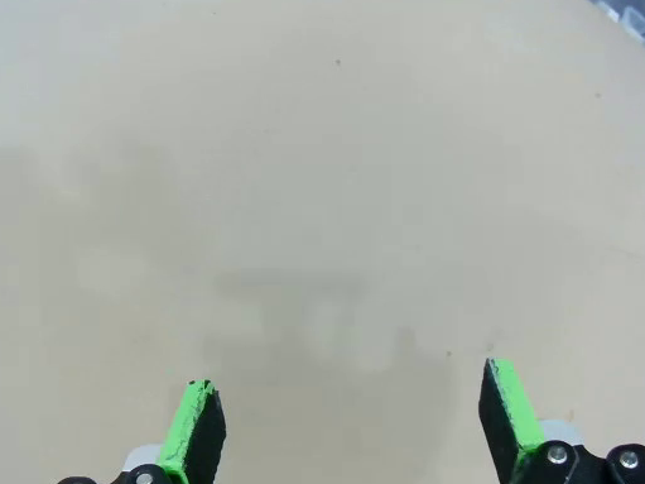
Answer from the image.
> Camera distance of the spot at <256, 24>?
11.6in
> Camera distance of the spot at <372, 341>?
10.2in
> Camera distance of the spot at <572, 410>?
10.5in
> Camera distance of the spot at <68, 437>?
8.8in
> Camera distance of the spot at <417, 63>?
11.9in
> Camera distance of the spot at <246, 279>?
10.1in
